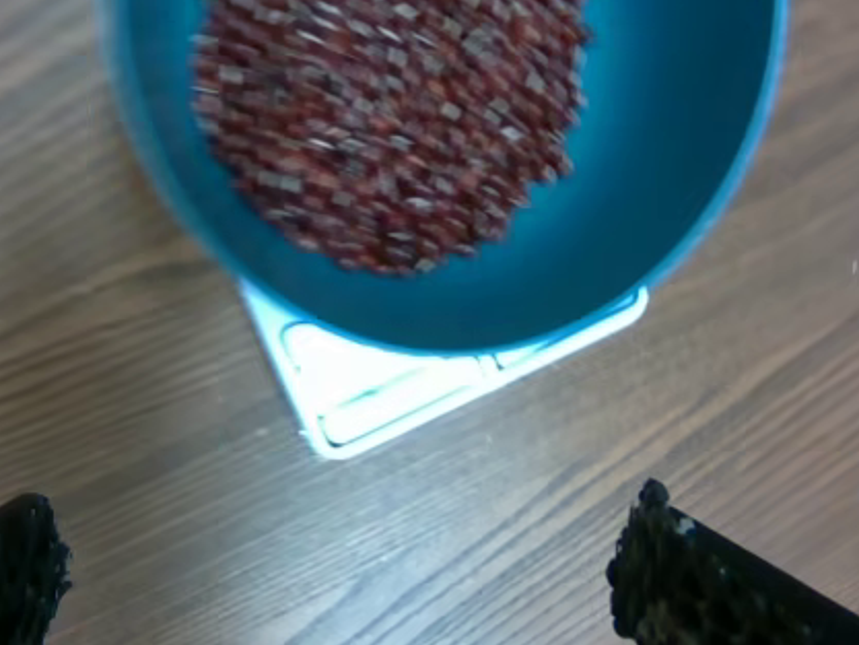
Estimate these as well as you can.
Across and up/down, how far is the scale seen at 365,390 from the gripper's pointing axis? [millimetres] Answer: 5 mm right, 75 mm down.
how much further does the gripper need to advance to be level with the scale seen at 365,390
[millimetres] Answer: About 146 mm.
